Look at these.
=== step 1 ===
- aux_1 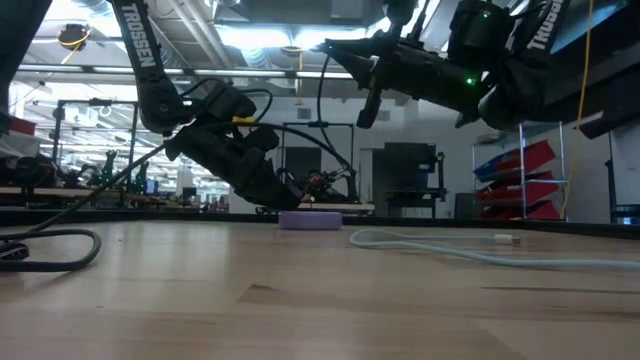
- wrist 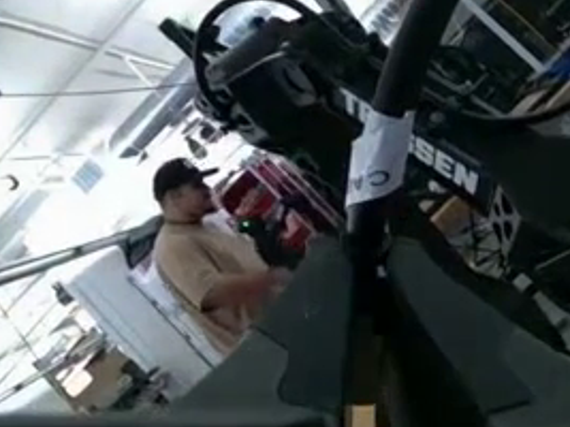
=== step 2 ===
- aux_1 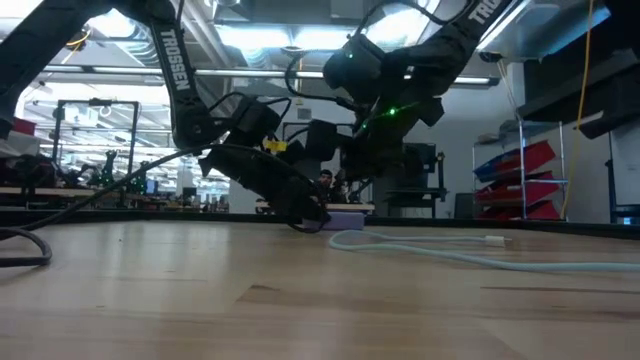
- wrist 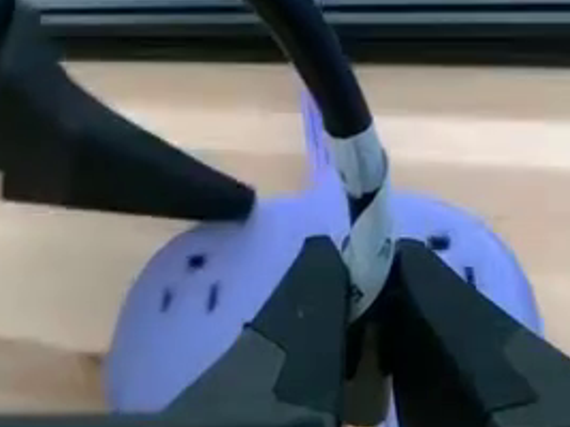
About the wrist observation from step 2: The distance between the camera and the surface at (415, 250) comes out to 10 centimeters.
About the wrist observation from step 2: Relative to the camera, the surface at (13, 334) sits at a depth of 23 centimeters.
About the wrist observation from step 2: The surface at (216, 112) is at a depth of 28 centimeters.
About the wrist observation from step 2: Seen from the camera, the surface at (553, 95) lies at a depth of 25 centimeters.
